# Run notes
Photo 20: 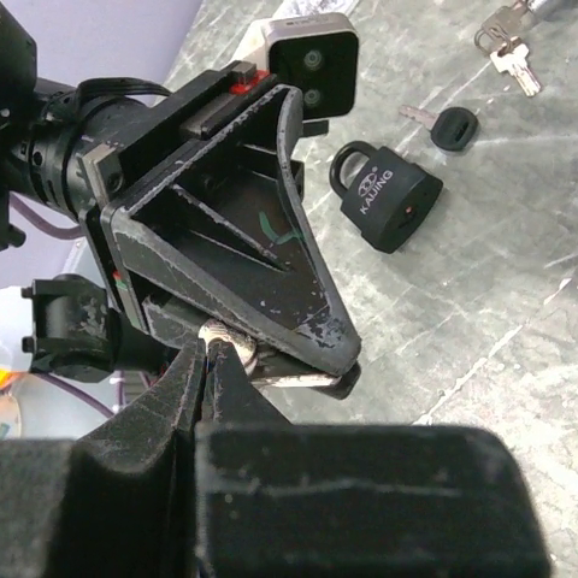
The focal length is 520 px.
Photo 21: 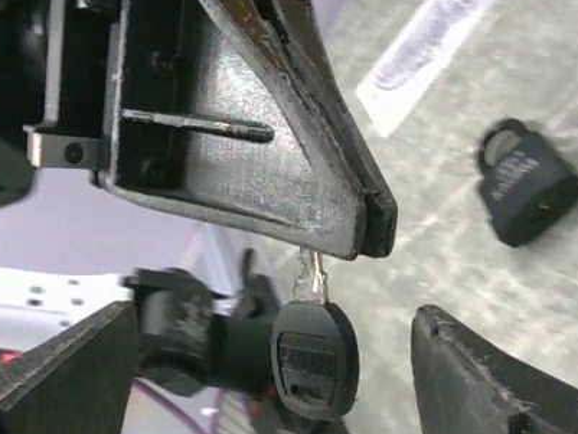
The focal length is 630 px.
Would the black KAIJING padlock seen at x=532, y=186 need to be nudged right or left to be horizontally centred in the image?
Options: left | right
left
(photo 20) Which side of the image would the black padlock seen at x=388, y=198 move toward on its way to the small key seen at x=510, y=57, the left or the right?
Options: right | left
right
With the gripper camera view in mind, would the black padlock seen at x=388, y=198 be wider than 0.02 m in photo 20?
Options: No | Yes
Yes
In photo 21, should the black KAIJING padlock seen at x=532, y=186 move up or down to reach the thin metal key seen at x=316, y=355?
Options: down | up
down
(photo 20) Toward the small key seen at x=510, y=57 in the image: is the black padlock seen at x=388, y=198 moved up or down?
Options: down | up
up
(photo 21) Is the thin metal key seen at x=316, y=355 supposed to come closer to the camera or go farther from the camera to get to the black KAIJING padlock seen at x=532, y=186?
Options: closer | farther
farther
